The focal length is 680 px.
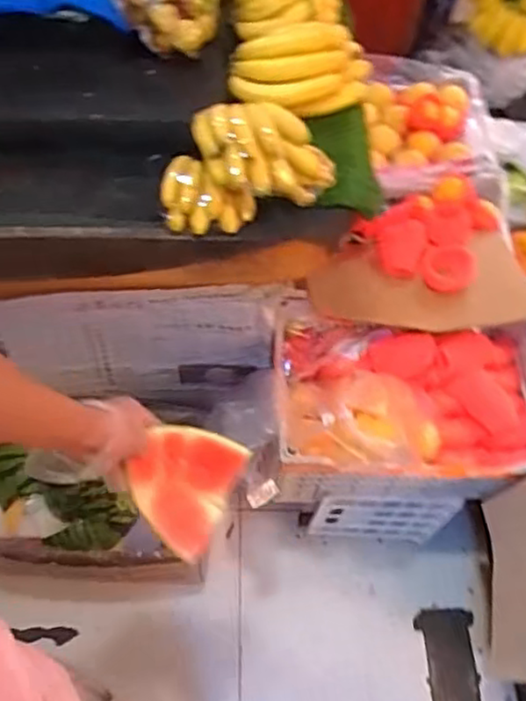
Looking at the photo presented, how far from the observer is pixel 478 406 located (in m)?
1.30

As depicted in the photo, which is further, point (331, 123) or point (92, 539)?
point (92, 539)

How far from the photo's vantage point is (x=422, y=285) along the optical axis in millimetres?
1391

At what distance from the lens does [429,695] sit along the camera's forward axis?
4.612 feet

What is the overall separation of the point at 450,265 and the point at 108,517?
865 mm

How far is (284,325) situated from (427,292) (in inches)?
12.02

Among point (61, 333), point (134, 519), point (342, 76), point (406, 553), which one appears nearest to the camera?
point (342, 76)

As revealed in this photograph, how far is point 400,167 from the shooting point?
1.57 metres

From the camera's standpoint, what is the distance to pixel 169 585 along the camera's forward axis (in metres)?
1.49

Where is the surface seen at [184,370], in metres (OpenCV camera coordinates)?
(-0.163, 0.042, 1.413)

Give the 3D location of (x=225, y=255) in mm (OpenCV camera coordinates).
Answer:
(-52, -131, 940)

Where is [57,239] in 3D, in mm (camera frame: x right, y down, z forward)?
(-276, -149, 916)

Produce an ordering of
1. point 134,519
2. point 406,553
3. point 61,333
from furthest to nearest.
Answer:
point 406,553 → point 134,519 → point 61,333

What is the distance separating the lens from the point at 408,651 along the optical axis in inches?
57.02

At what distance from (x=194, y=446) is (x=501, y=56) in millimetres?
1950

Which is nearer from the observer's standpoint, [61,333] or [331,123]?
[331,123]

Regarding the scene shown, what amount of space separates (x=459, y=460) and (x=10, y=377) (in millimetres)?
890

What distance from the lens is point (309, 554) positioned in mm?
1561

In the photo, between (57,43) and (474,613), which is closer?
(57,43)

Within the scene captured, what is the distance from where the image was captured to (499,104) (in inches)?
91.84

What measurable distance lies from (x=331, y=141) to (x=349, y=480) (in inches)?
23.31

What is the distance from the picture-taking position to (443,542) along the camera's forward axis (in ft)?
5.12

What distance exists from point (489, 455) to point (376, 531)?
357 millimetres
